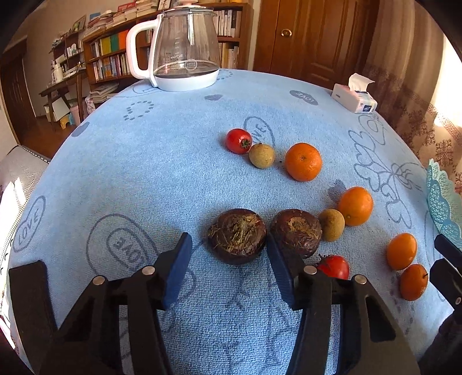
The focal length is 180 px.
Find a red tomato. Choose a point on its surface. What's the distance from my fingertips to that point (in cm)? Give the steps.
Where the fingertips would meet: pixel (229, 236), depth ≈ 13.1 cm
Red tomato: pixel (238, 138), depth ≈ 18.2 cm
Forward = object depth − fingertip depth = 18.2 − 13.1 = 5.1 cm
Right of the fingertips ≈ 1.0 cm
Down from the fingertips ≈ -8.9 cm
Straight-line distance = √(forward² + right² + down²) = √(5.1² + 1.0² + (-8.9)²) = 10.3 cm
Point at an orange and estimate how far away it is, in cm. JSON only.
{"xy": [303, 161], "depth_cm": 15.9}
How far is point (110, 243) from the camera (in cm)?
11.6
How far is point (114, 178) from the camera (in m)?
0.155
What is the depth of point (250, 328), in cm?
8.9
